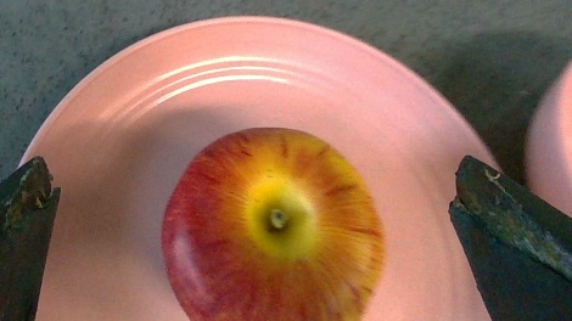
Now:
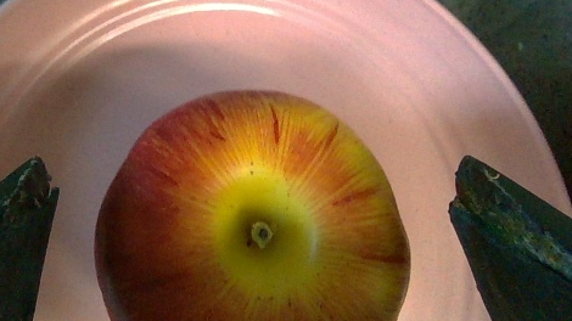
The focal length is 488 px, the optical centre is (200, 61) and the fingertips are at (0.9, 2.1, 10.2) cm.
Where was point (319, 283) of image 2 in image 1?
[318, 247]
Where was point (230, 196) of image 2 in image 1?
[256, 192]
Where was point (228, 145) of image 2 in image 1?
[253, 158]
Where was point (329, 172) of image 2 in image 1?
[321, 174]
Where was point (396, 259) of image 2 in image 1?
[371, 232]
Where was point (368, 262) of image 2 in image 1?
[351, 233]
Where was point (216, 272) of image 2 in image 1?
[248, 240]
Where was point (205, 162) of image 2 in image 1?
[238, 169]
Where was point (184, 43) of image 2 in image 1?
[217, 104]
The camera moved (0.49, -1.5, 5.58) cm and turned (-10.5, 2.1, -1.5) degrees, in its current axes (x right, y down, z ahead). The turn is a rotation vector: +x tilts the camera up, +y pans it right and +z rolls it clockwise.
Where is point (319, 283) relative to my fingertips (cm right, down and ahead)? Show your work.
In image 1: (318, 247)
Lens distortion: small
Corrected for the turn = (318, 247) rotated by (10.5, -2.1, 1.5) degrees = (290, 152)
Disparity in y = 152 - 283 = -131 px
Pixels from centre = 152 - 61 = 91 px
Depth = (focal length × move down - pixels from centre × move ahead) / disparity = (488 × (-1.5) - 91 × 5.58) / (-131) = (-732 - 507.78) / (-131) = -1239.78 / (-131) = 9.5 cm
Right of the camera = (x - centre x) × depth / focal length = (319 - 200) × 9.5 / 488 = 2.3 cm
Down from the camera = (y - centre y) × depth / focal length = (283 - 61) × 9.5 / 488 = 4.3 cm
Offset = (right, down, depth) - fingertips = (2.3, 4.3, 9.5) - (0.9, 2.1, 10.2) = (1.4, 2.2, -0.7) cm
Would closing now pinch that exact spot? maybe
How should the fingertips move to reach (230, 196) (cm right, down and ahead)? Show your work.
In image 1: (256, 192)
Lens distortion: small
Corrected for the turn = (256, 192) rotated by (10.5, -2.1, 1.5) degrees = (234, 100)
Disparity in y = 100 - 196 = -96 px
Pixels from centre = 100 - 61 = 39 px
Depth = (focal length × move down - pixels from centre × move ahead) / disparity = (488 × (-1.5) - 39 × 5.58) / (-96) = (-732 - 217.62) / (-96) = -949.62 / (-96) = 9.9 cm
Right of the camera = (x - centre x) × depth / focal length = (230 - 200) × 9.9 / 488 = 0.6 cm
Down from the camera = (y - centre y) × depth / focal length = (196 - 61) × 9.9 / 488 = 2.7 cm
Offset = (right, down, depth) - fingertips = (0.6, 2.7, 9.9) - (0.9, 2.1, 10.2) = (-0.3, 0.6, -0.3) cm
Would closing now pinch that exact spot? yes
